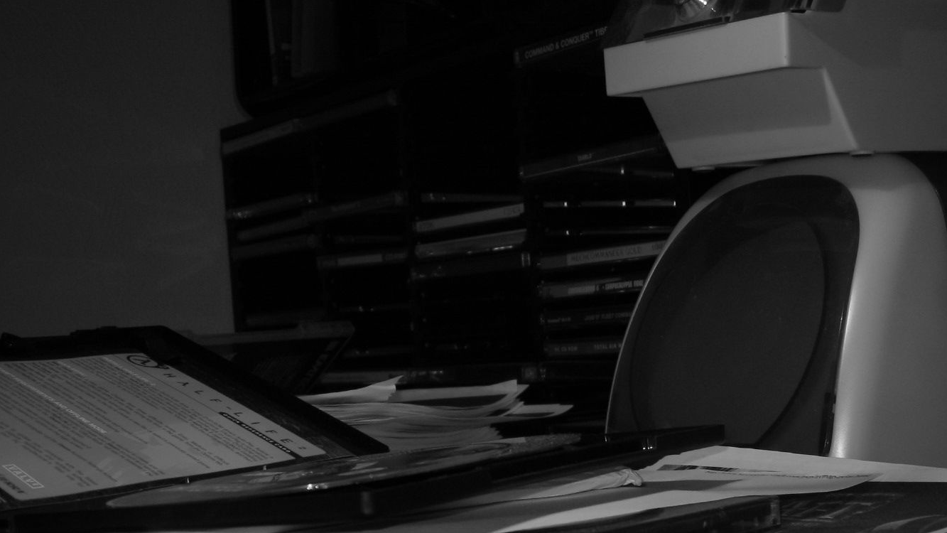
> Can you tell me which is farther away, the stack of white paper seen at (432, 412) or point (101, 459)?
the stack of white paper seen at (432, 412)
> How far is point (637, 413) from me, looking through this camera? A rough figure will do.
6 ft
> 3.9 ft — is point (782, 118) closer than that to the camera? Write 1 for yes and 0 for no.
0
